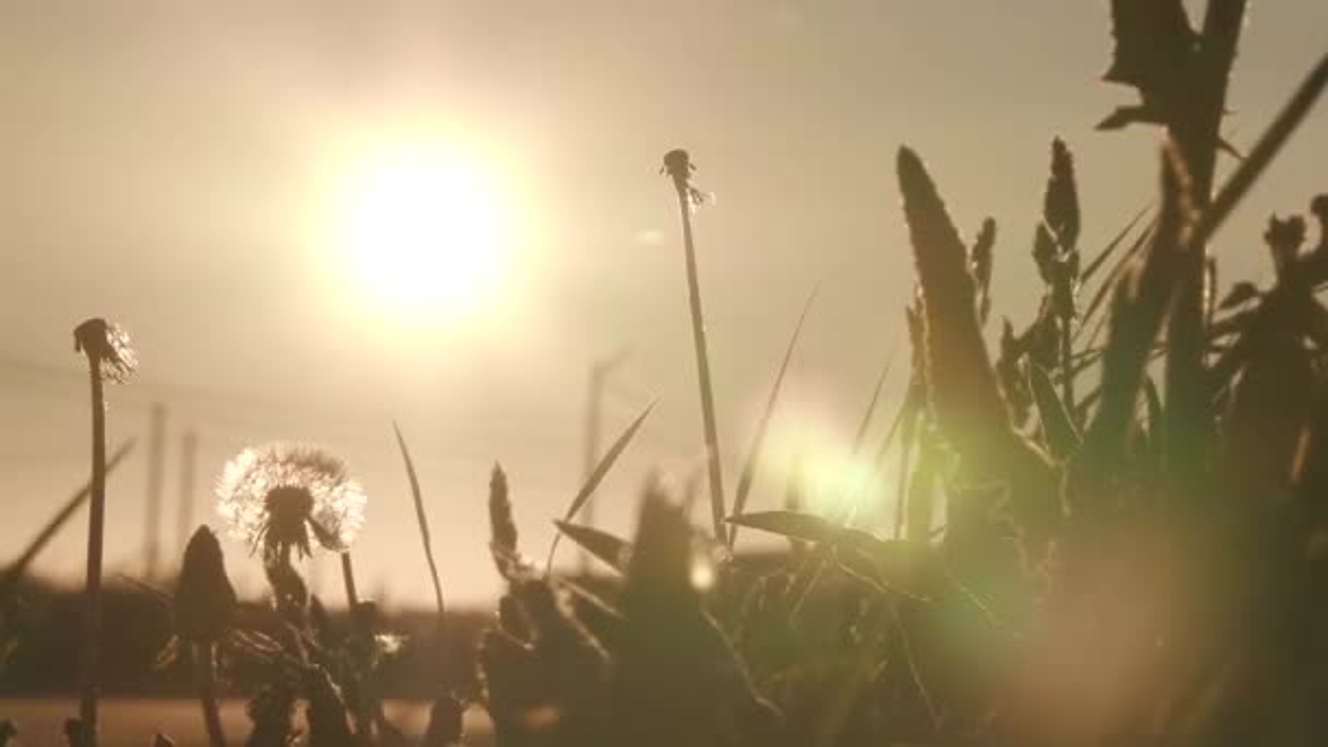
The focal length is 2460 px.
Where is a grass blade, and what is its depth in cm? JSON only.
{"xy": [767, 418], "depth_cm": 71.3}
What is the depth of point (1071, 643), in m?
0.440
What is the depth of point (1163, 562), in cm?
45.3
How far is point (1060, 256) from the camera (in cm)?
59.9
